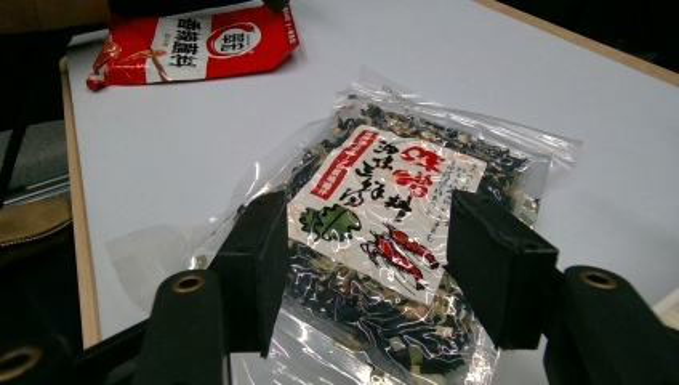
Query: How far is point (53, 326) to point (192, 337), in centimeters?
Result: 28.0
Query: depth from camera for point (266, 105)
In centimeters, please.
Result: 32.1
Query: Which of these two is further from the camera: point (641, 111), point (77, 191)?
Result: point (641, 111)
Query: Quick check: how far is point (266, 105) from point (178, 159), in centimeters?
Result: 9.4
